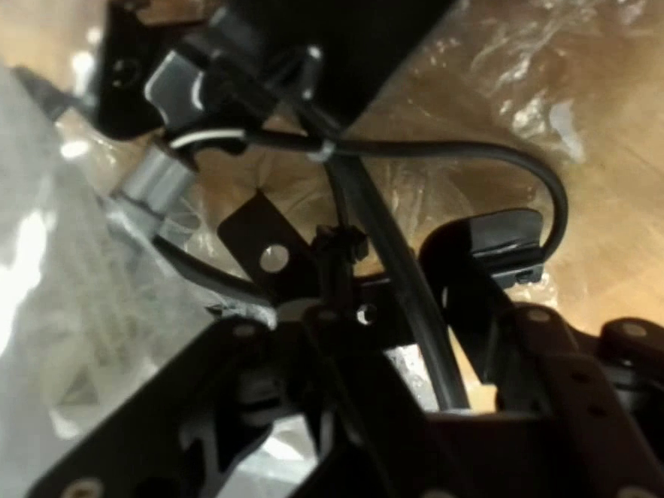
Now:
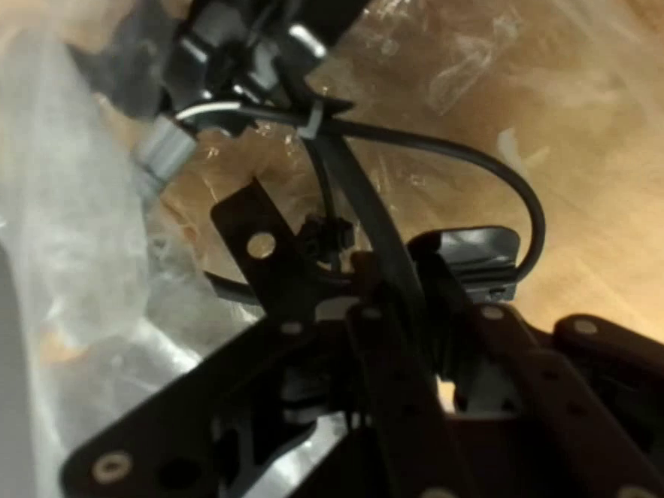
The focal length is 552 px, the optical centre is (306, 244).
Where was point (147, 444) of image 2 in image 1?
on the gripper
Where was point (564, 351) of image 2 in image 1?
on the gripper
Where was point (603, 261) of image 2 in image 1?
out of view
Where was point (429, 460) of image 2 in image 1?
on the gripper
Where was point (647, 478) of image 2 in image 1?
on the gripper
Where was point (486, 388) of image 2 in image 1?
on the gripper
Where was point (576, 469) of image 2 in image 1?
on the gripper
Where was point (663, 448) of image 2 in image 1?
on the gripper
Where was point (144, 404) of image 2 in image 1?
on the gripper
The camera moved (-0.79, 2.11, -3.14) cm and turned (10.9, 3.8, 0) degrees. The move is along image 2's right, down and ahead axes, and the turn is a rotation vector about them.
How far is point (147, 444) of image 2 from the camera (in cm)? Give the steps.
Same point in image 1: it moves with the camera, so can't triangulate
Depth ≈ 8.6 cm
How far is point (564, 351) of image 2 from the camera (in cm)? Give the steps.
Same point in image 1: it moves with the camera, so can't triangulate
Depth ≈ 11.9 cm
